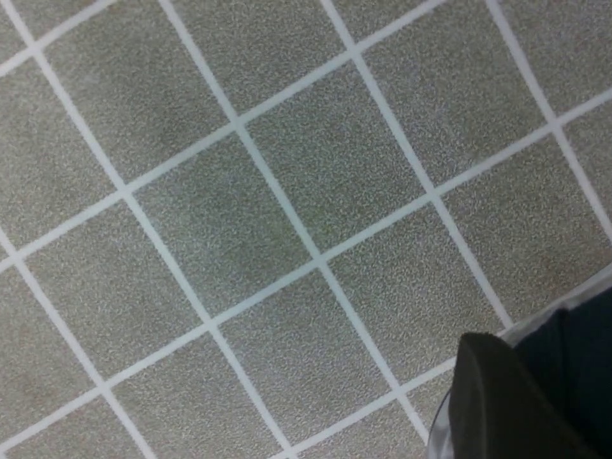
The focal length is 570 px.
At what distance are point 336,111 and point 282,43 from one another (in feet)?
0.082

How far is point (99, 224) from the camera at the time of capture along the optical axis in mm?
174

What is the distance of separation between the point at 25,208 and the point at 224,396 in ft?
0.274

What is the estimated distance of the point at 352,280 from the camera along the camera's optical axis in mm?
176

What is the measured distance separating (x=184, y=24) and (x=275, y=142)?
4.3cm

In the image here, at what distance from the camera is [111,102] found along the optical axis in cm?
17.0

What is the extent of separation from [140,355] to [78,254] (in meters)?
0.036

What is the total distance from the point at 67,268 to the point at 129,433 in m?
0.056

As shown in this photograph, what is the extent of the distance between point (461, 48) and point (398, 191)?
4.4 cm

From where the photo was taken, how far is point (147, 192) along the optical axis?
173 millimetres

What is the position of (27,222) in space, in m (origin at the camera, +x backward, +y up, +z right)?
(-0.174, 0.002, -0.084)

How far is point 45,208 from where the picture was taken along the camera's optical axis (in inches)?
6.82

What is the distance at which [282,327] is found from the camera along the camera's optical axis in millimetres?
177

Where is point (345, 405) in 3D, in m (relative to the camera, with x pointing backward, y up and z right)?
(-0.180, -0.055, 0.012)

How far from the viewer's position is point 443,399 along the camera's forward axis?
0.180 m

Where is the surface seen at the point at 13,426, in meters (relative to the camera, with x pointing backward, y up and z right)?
(-0.180, -0.062, -0.092)

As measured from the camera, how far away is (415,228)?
0.571 ft

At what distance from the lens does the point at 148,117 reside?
0.559 feet
